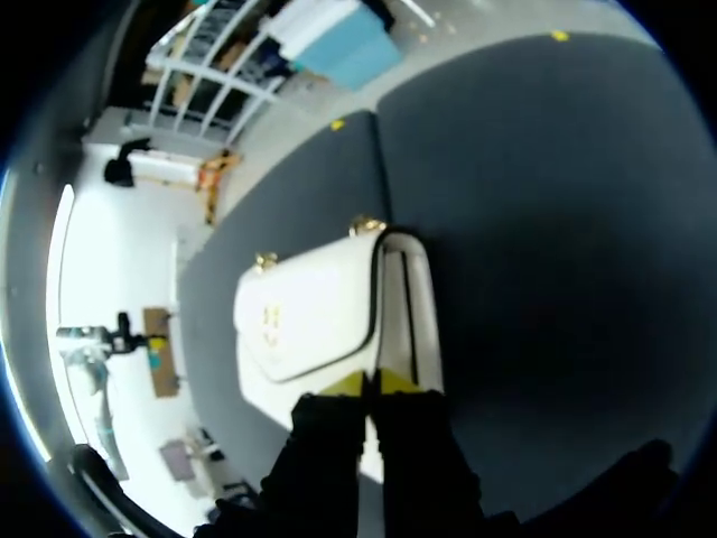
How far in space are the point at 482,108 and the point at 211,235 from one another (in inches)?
23.83

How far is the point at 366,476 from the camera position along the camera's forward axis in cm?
18.0

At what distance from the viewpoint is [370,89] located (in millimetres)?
1283

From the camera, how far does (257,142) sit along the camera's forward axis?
2.16 meters

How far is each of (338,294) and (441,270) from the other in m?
0.07

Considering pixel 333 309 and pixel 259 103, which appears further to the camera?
pixel 259 103

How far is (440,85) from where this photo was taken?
15.3 centimetres

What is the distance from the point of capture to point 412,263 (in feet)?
0.47

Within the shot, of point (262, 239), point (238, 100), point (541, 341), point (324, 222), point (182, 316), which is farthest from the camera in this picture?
point (238, 100)

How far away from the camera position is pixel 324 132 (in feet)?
0.79

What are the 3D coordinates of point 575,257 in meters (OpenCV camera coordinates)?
(0.120, -0.013, 0.101)

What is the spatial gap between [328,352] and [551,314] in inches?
5.29

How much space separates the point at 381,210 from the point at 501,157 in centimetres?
10.2

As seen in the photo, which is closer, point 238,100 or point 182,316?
point 182,316

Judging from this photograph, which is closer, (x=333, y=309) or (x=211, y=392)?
(x=333, y=309)

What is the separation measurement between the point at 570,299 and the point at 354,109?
1732 millimetres

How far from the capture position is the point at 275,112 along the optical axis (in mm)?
2013

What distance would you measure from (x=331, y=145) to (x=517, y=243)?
212 millimetres

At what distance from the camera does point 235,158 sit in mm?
2356

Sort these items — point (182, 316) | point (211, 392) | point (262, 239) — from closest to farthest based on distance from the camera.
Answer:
point (262, 239), point (211, 392), point (182, 316)

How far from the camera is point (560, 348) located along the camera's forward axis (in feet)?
0.34

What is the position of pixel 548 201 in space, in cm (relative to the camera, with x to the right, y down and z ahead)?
(10.9, -4.8, 11.1)

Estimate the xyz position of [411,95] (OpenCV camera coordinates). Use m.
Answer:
(0.039, -0.170, 0.172)
